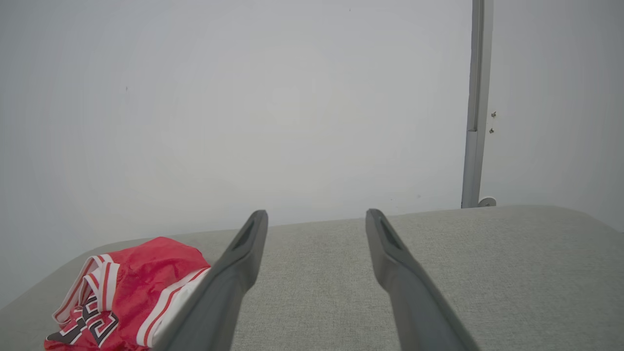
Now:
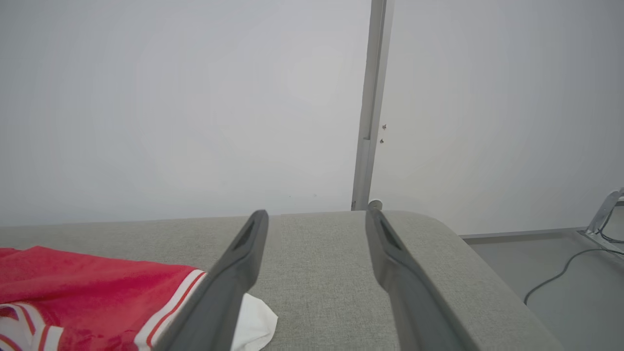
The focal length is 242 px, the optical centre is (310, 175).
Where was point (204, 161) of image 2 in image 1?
[309, 169]
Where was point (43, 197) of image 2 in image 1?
[185, 209]
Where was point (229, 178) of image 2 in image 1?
[332, 184]
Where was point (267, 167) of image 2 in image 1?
[367, 170]
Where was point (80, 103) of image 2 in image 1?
[211, 130]
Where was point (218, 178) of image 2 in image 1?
[322, 184]
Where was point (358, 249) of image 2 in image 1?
[492, 245]
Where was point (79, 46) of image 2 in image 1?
[210, 84]
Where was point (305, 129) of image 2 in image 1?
[404, 128]
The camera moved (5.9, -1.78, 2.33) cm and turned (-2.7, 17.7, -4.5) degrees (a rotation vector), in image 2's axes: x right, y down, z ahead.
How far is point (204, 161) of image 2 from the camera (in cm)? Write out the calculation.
Match in image 1: (309, 169)
Lens distortion: small
Without the rotation = (309, 169) rotated by (2.7, -17.7, 4.5) degrees = (233, 154)
Parallax in x = 233 - 204 = 29 px
Pixels from centre = 233 - 310 = -77 px
Depth = (focal length * move right - pixels from centre * move ahead) / parallax = (242 * 5.9 - (-77) * 2.33) / 29 = (1427.8 - (-179.41)) / 29 = 1607.21 / 29 = 55.4 cm
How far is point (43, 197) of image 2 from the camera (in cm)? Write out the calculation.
Match in image 1: (185, 209)
Lens distortion: too large to triangulate
Estimated depth ~ 53.9 cm
